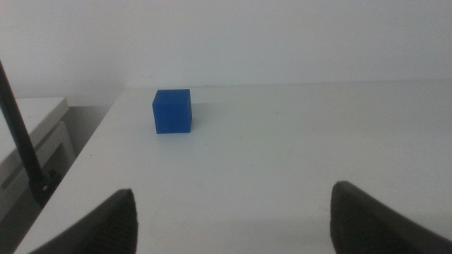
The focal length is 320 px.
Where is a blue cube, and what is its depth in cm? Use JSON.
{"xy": [172, 111], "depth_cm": 47.2}
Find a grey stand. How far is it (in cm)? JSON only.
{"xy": [28, 148], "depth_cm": 45.5}
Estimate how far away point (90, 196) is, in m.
0.376
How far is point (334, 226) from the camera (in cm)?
11.6
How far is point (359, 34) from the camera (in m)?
0.601
